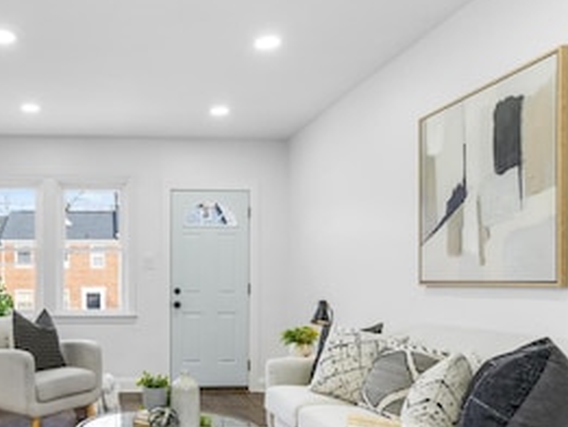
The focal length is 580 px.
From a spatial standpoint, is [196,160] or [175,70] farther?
[196,160]

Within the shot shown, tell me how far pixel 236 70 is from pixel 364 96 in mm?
965

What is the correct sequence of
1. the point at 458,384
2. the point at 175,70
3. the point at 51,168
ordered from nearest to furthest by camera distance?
the point at 458,384 → the point at 175,70 → the point at 51,168

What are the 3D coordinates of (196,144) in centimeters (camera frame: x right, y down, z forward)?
(-89, -66, 578)

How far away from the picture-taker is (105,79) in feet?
13.1

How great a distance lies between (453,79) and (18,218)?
12.8 feet

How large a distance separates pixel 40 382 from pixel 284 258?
2965 mm

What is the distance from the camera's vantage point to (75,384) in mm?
3684

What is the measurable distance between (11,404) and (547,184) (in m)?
3.16

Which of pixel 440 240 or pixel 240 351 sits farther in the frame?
pixel 240 351

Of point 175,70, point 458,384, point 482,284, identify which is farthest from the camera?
point 175,70

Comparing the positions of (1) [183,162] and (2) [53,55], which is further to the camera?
(1) [183,162]

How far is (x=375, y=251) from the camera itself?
4.23 meters

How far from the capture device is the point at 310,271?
5.30m

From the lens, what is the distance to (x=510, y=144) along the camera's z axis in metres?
3.03

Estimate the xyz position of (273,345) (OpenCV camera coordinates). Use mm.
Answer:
(-142, 1304, 5763)

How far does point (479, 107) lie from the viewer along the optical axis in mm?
3233

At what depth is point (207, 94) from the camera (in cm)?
451

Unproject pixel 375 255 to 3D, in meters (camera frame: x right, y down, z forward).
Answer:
(0.56, 0.31, 4.22)

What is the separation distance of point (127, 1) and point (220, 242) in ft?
10.3

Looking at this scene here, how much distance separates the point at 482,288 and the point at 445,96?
1.07m

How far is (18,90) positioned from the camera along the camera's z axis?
401 cm

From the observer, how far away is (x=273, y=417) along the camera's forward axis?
3.70 m
